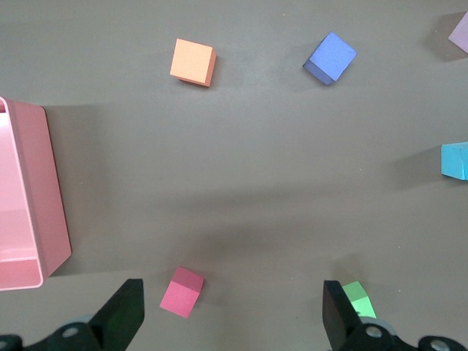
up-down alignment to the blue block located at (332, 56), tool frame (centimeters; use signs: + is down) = -22.3
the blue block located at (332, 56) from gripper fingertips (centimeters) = 44.6
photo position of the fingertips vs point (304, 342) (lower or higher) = higher
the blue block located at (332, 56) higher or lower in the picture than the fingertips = higher
